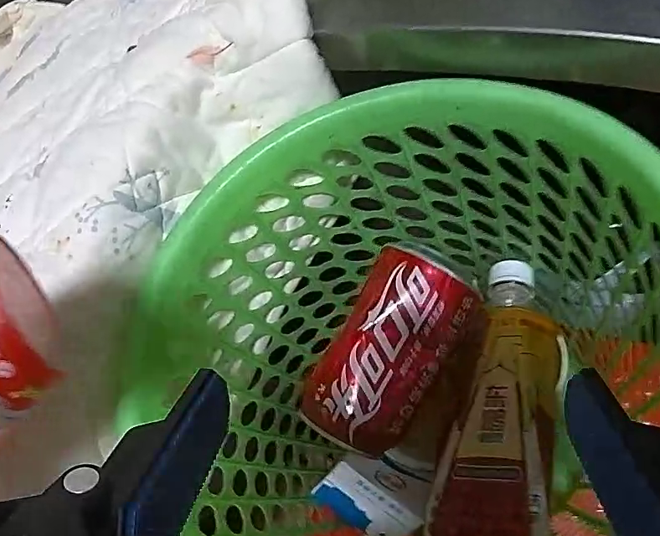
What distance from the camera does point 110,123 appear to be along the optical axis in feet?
0.864

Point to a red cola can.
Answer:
(395, 350)

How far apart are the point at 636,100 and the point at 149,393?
0.923 feet

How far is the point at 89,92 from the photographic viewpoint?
0.307 metres

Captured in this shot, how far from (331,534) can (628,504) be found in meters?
0.244

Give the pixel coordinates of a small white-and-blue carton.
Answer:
[370, 497]

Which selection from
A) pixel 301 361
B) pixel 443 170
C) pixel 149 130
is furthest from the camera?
pixel 301 361

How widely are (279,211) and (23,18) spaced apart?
1.637ft

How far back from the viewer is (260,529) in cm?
24.1

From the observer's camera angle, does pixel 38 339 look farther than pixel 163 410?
No

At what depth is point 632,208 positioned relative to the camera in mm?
203

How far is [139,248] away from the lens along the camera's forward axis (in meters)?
0.255

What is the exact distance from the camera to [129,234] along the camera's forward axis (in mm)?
251

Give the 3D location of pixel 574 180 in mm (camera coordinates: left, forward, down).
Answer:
(-118, 229, -42)

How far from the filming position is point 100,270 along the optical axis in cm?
24.0

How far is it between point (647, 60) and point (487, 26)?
0.250 feet

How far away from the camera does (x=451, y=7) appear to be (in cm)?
22.6

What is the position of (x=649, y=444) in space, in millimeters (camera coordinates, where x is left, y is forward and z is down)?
(-57, 76, 33)

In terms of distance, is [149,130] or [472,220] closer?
[149,130]
